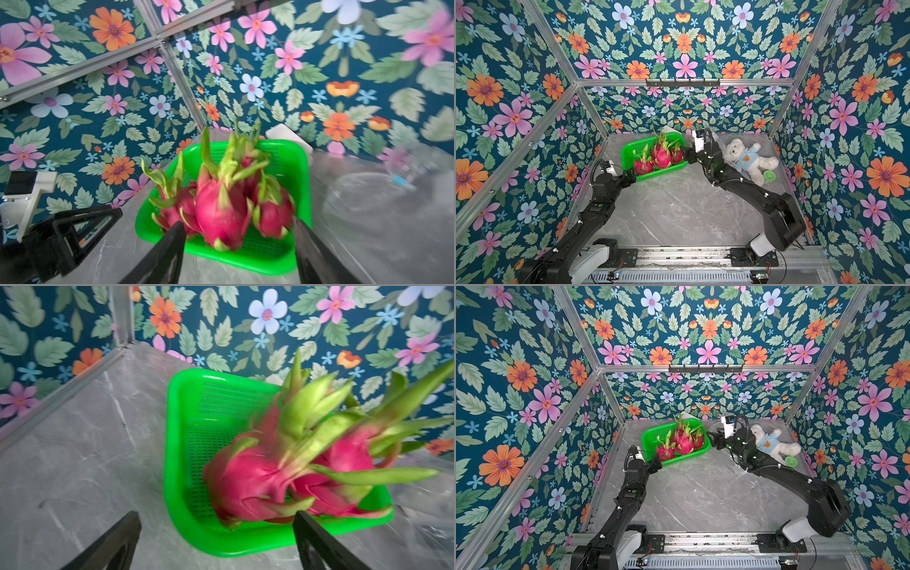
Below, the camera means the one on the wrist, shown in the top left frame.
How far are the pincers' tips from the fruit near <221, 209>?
approx. 5.7 inches
